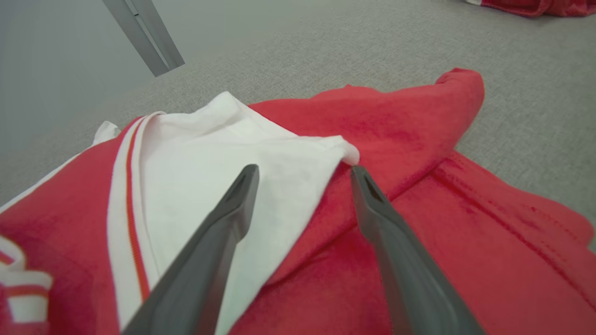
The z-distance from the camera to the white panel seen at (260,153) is 12.2 cm.
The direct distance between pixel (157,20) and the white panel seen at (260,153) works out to 53.6 cm.
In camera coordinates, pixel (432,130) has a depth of 11.8 cm.
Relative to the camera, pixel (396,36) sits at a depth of 23.6 cm.
